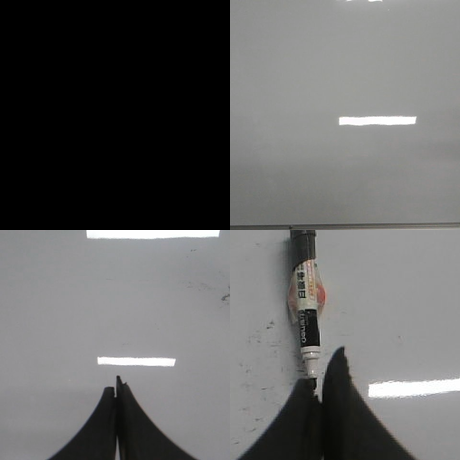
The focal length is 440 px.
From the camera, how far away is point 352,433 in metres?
0.092

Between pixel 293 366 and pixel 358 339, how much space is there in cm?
5.5

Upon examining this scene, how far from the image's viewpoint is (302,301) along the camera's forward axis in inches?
12.87

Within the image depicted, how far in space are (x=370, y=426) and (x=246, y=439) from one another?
25.5 centimetres

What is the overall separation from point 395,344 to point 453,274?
7.3 centimetres

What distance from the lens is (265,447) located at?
88 millimetres

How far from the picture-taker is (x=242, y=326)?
34.8 centimetres

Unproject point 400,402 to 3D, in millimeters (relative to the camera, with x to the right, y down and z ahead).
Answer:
(42, 43, 340)

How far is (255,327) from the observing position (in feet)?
1.142

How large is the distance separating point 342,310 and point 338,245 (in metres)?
0.055

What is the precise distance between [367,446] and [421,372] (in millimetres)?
262

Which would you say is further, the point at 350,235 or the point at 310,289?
the point at 350,235

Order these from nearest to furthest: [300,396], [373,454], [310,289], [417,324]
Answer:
1. [373,454]
2. [300,396]
3. [310,289]
4. [417,324]

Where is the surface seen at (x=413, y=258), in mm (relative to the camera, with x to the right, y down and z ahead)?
(55, -70, 357)

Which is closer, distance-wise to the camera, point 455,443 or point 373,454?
point 373,454

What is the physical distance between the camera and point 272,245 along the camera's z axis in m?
0.358

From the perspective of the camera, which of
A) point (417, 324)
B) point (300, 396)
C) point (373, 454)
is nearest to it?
point (373, 454)

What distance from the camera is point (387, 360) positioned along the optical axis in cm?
34.6

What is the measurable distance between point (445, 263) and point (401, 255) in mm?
35

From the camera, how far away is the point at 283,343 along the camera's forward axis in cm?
34.7

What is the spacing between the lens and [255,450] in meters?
0.087

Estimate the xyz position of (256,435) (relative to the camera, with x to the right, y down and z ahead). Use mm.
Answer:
(-66, 67, 335)

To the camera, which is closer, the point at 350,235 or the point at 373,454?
the point at 373,454
